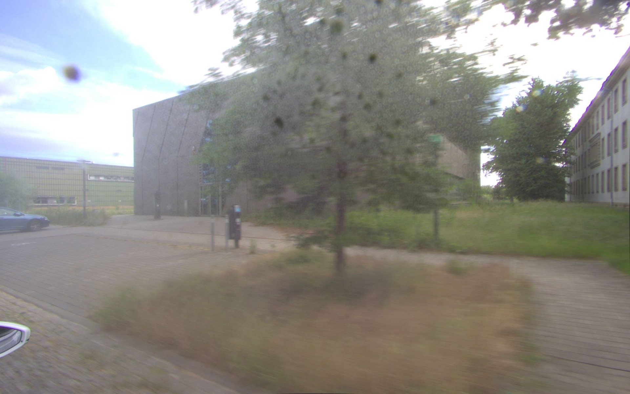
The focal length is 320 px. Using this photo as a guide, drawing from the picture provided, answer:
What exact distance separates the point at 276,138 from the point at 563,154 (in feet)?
159

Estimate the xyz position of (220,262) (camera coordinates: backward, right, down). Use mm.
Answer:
(-8321, -2441, 1482)

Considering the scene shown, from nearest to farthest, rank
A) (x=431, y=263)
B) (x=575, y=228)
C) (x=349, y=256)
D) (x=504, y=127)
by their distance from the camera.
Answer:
(x=504, y=127)
(x=349, y=256)
(x=431, y=263)
(x=575, y=228)

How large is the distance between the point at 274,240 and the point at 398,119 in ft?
29.5

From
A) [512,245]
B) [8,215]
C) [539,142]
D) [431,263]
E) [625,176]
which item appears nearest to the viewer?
[431,263]

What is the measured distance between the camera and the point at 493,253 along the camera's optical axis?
27.3ft

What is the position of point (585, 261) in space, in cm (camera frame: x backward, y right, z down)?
(-731, 613, 128)

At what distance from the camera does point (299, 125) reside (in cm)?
547

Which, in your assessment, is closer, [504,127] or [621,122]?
[504,127]

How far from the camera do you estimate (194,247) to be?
35.6 feet

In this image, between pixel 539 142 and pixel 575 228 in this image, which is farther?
pixel 539 142

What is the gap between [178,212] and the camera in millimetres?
27772

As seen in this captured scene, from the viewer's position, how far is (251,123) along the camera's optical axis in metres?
4.85

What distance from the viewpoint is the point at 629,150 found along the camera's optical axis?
2629cm

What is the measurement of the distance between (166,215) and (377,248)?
24027 mm

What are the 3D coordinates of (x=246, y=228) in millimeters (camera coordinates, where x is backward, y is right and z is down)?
(-16502, -3544, 1224)

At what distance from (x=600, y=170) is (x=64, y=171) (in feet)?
311

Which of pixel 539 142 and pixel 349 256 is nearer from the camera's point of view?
pixel 349 256

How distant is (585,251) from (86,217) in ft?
86.0

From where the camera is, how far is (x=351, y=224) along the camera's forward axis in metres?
5.90

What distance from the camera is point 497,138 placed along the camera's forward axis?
4.32 metres

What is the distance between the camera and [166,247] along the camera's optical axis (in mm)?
11011

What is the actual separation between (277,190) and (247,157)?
114cm
